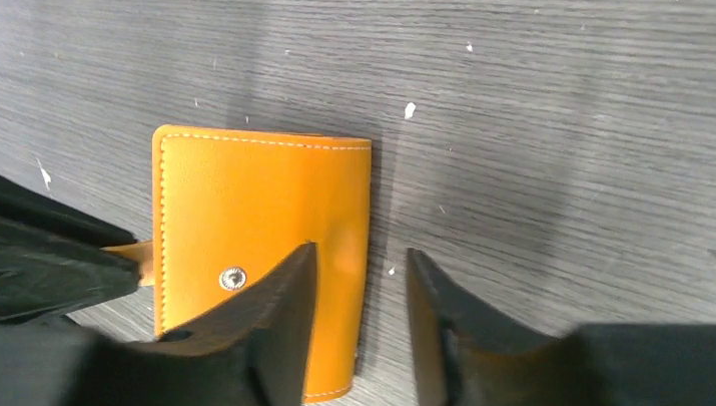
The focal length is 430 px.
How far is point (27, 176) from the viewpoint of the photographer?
0.315 metres

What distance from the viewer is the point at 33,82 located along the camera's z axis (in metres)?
0.291

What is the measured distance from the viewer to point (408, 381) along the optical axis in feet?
0.570

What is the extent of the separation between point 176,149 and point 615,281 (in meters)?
0.143

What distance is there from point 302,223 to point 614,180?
0.099 m

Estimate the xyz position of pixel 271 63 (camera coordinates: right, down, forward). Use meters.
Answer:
(-0.037, -0.059, 0.186)

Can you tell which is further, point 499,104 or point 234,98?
point 234,98

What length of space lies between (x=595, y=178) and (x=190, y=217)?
0.421ft

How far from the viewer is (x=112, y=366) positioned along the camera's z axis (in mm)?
38

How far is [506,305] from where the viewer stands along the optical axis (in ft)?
0.488

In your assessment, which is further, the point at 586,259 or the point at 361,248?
the point at 361,248

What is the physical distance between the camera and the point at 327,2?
0.551ft

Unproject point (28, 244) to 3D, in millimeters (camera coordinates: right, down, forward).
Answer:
(-97, 12, 128)

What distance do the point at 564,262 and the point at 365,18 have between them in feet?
0.363

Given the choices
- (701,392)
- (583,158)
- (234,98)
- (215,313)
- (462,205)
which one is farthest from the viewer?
(234,98)

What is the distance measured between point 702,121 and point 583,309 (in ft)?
0.209

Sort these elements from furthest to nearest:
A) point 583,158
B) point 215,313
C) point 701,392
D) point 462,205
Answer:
point 462,205
point 583,158
point 215,313
point 701,392

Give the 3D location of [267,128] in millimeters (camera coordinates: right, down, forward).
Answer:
(-40, -33, 192)

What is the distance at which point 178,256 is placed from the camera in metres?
0.145

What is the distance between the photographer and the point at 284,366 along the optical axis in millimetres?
96

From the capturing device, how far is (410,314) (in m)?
0.132

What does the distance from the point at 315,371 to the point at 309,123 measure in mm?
98

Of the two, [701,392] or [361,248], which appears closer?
[701,392]
